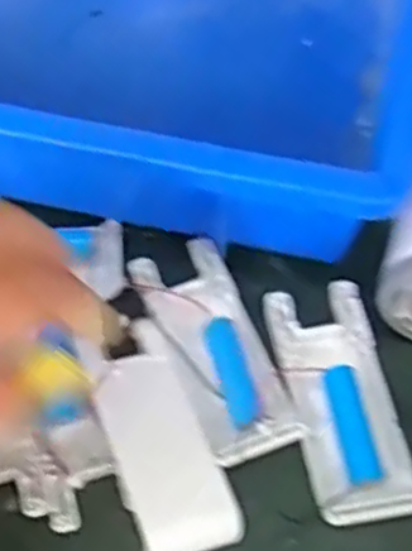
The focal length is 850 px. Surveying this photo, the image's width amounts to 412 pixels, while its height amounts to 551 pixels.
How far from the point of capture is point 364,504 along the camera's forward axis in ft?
1.093

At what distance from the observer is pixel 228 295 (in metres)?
0.383

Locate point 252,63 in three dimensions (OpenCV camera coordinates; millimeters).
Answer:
(24, -113, 465)

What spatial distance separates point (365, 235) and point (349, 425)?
0.286 ft

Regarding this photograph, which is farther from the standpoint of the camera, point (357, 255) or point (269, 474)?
point (357, 255)

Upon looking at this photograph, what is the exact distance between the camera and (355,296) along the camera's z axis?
38.3cm

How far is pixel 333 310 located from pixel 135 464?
0.114m

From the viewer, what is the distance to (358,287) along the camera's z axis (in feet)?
1.261

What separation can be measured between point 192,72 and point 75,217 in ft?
0.399

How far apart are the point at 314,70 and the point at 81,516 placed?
10.40 inches

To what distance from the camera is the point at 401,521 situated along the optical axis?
0.332m

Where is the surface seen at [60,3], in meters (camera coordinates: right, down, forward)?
(-0.084, -0.156, 0.488)

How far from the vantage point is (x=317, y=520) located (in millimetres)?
334

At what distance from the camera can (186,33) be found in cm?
47.8

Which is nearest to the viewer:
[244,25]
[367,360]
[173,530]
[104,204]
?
[173,530]

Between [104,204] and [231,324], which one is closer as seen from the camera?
[231,324]

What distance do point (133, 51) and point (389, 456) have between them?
26.4 centimetres

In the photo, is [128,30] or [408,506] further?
[128,30]

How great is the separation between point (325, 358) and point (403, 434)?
0.150 feet

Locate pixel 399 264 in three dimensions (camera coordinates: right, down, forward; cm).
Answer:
(8.0, -0.4, 35.7)

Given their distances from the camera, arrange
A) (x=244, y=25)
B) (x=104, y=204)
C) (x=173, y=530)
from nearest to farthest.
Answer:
(x=173, y=530) → (x=104, y=204) → (x=244, y=25)

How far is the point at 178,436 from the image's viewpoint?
0.341 meters

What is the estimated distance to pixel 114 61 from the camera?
1.561 feet
